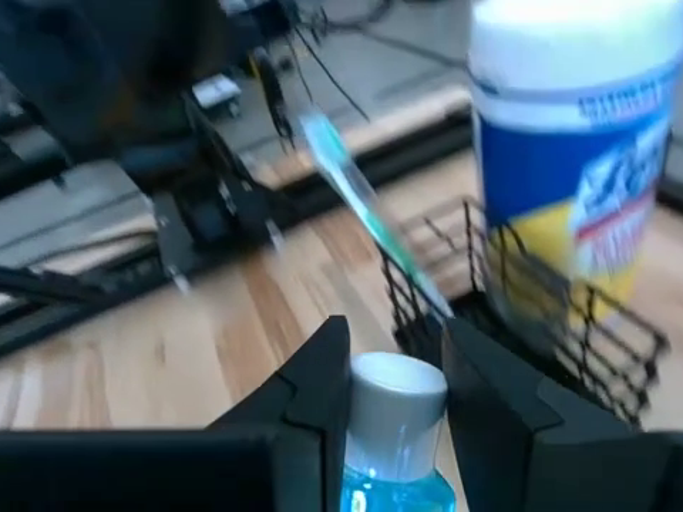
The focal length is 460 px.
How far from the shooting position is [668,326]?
31.3 centimetres

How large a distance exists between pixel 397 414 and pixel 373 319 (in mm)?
294

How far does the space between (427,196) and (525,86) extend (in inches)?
10.79

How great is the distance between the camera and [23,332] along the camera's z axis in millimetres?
460

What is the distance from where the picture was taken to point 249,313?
0.426 meters

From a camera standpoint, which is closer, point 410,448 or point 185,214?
point 410,448

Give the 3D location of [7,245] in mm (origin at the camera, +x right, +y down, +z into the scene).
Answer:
(-1812, -58, 2517)

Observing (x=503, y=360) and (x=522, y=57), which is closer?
(x=503, y=360)

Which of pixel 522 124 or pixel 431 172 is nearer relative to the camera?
pixel 522 124

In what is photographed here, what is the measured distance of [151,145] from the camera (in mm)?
406

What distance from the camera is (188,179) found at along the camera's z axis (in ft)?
1.444

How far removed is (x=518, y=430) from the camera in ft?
0.207

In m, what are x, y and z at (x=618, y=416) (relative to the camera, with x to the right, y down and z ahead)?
(0.156, 0.090, 0.255)

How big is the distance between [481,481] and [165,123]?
0.390 m

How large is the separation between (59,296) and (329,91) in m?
3.019

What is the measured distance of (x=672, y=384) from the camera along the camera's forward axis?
11.09 inches

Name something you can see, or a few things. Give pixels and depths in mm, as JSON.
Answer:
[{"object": "small blue bottle", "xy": [394, 470], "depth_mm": 94}, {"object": "toothbrush", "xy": [360, 185], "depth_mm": 264}, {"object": "white cap", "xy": [396, 383], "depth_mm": 94}]

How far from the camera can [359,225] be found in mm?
492
